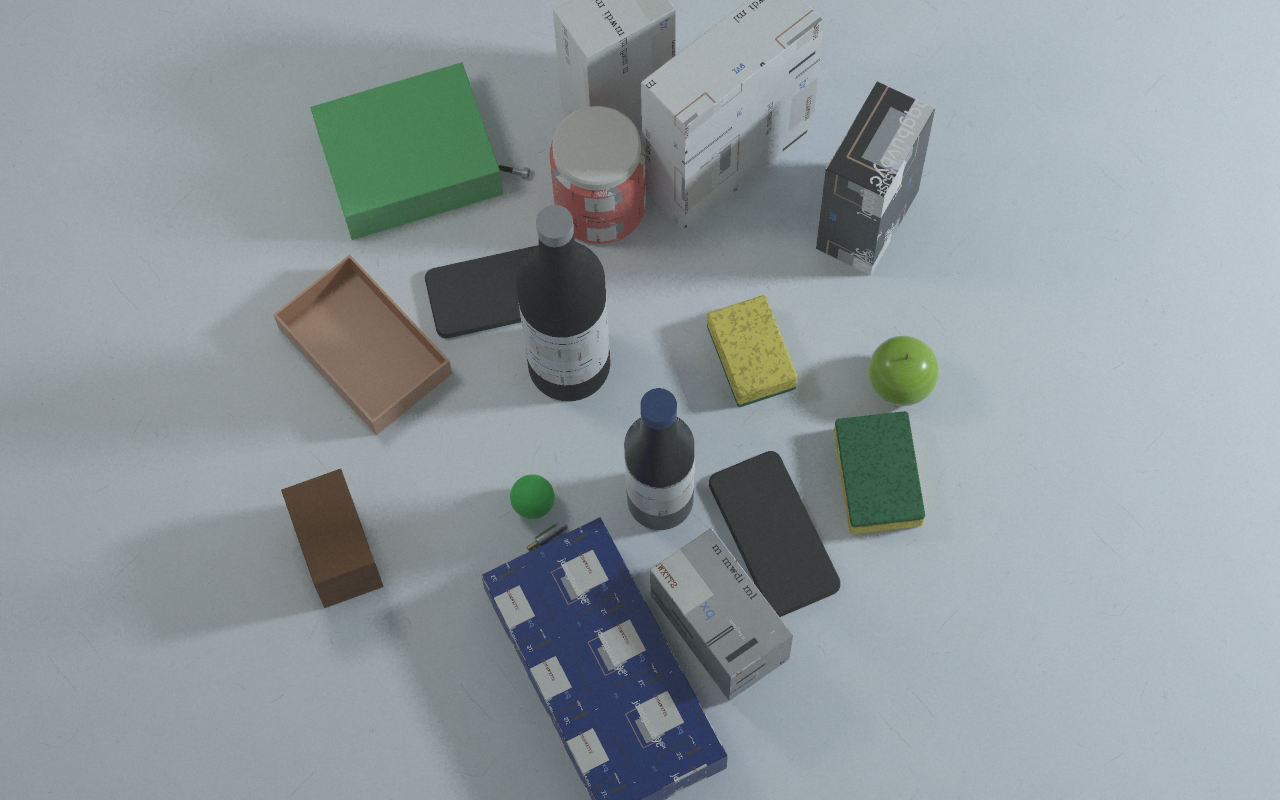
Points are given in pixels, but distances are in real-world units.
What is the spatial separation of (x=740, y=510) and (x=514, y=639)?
9.45 inches

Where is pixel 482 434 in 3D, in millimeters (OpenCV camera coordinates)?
(-143, 31, 2286)

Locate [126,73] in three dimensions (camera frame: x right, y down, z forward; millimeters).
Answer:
(-497, -316, 2428)

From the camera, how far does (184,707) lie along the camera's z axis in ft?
7.21

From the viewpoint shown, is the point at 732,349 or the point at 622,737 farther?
the point at 732,349

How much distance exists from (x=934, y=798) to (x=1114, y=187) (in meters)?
0.61

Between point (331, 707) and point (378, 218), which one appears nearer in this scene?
point (331, 707)

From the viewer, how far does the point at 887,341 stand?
2.26 m

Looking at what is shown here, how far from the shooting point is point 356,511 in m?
2.19

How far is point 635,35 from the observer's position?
7.333 ft

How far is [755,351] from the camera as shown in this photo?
7.482 ft

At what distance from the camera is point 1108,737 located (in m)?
2.17

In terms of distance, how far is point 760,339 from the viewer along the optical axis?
7.496 feet

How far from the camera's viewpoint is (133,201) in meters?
2.38

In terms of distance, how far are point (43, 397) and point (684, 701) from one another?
66.1cm

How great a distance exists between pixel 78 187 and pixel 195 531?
370mm

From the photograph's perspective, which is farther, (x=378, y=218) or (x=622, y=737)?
(x=378, y=218)

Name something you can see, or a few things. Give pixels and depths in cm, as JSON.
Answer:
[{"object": "phone", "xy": [774, 533], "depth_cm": 223.9}, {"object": "box", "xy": [720, 614], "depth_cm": 214.0}]
